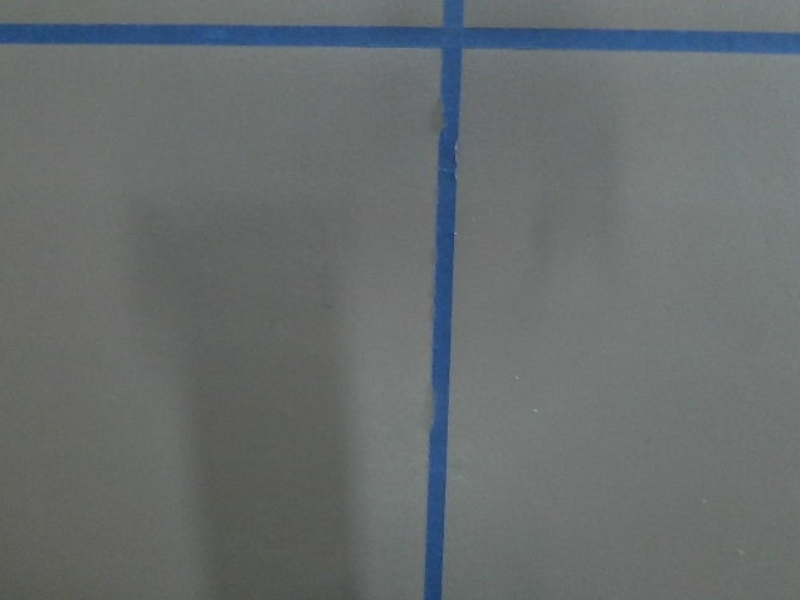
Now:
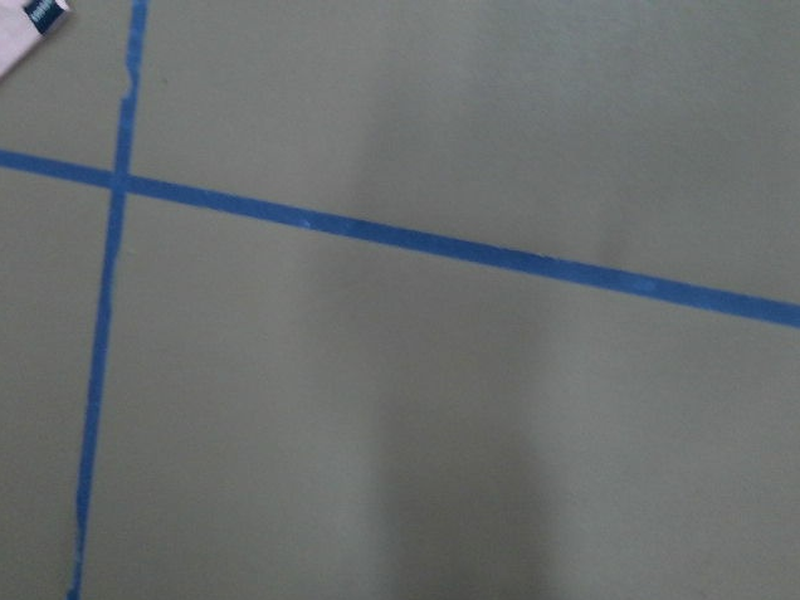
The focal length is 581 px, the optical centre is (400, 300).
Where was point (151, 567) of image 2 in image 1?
out of view
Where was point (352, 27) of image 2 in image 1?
out of view
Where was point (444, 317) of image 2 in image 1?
[28, 83]
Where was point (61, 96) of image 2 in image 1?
out of view
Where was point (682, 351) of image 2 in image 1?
[237, 71]
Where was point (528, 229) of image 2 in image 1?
out of view
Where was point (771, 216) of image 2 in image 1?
out of view
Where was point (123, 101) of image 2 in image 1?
out of view
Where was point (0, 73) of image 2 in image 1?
out of view
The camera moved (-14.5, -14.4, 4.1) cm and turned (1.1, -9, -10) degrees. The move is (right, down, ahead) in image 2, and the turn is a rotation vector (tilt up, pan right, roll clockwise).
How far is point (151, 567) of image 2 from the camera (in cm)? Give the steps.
In image 1: out of view, so can't triangulate
Estimated depth ≈ 33.9 cm
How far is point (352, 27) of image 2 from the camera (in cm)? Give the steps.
In image 1: out of view, so can't triangulate
Estimated depth ≈ 28.5 cm
